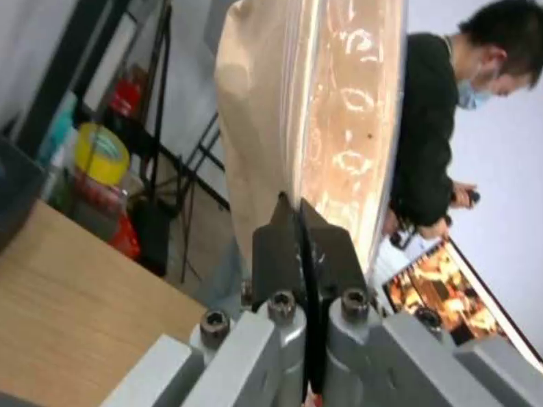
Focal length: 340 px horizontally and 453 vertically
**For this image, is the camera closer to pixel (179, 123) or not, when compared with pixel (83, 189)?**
No

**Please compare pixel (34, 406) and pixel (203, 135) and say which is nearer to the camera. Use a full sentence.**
Checking pixel (34, 406) against pixel (203, 135), the one with less depth is pixel (34, 406).

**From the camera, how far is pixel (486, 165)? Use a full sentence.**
Along the camera's viewing axis, pixel (486, 165) is 2.92 metres out.

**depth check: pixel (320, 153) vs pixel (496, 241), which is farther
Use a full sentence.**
Measured from the camera, the farther of pixel (320, 153) and pixel (496, 241) is pixel (496, 241).

